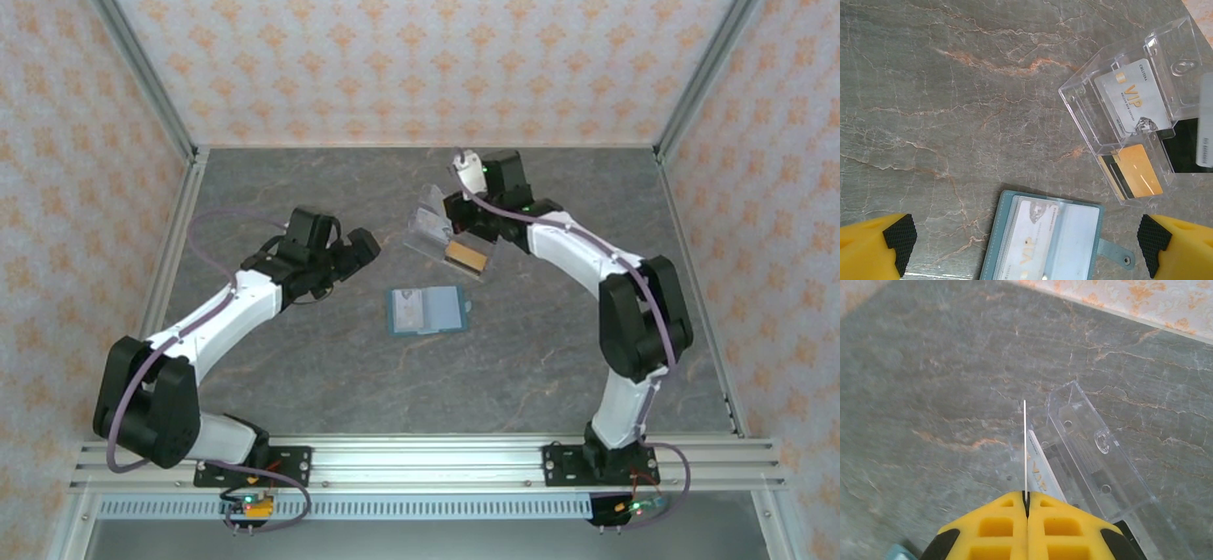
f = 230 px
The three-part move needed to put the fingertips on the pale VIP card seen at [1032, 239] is 0.6 centimetres right, 12.0 centimetres down and 9.7 centimetres forward.
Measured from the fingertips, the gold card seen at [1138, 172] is 24.7 centimetres away.
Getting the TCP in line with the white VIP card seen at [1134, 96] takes 11.7 centimetres right and 0.7 centimetres up.
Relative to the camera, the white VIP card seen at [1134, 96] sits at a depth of 24.9 centimetres.
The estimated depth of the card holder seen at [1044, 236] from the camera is 24.1 centimetres.
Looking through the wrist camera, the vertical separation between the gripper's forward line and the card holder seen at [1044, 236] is 12.4 centimetres down.
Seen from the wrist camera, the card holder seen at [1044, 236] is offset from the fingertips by 1.9 centimetres right.
